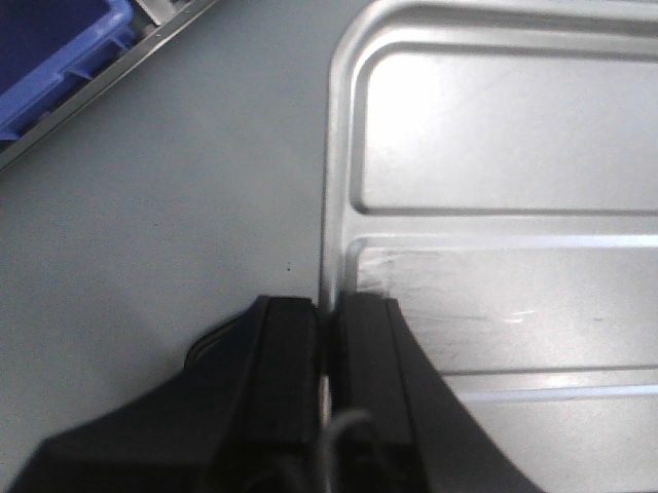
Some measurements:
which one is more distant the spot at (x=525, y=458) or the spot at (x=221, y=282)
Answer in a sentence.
Ranking the spot at (x=525, y=458) and the spot at (x=221, y=282) by depth, the farther comes out as the spot at (x=221, y=282).
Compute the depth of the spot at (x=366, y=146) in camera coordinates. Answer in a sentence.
The distance from the camera to the spot at (x=366, y=146) comes out to 12.5cm.
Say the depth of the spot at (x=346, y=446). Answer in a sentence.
In camera coordinates, the spot at (x=346, y=446) has a depth of 7.1cm.
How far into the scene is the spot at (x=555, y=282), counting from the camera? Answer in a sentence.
The camera depth at the spot at (x=555, y=282) is 14.1cm.
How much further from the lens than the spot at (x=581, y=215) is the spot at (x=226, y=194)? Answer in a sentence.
Relative to the spot at (x=581, y=215), the spot at (x=226, y=194) is further back by 88.4cm.
